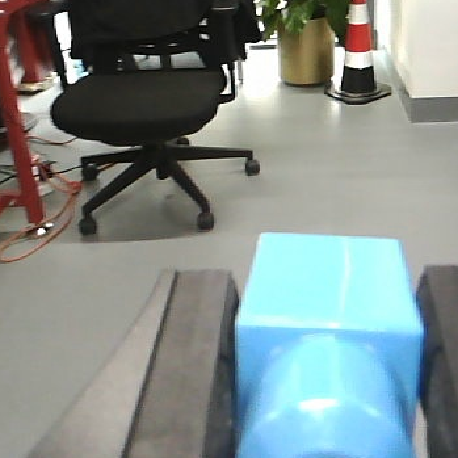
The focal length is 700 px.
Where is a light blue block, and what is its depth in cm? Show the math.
Position in the image: (328, 318)
Endpoints: (236, 354), (419, 354)
Size in pixels = 419 - 236 = 183 px
True size ~ 2.5 cm
Distance from the camera = focal length * true size / size in pixels = 700 * 2.5 / 183 = 9.6 cm
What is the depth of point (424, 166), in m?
2.539
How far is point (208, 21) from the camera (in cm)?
229.4
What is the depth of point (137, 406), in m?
0.090
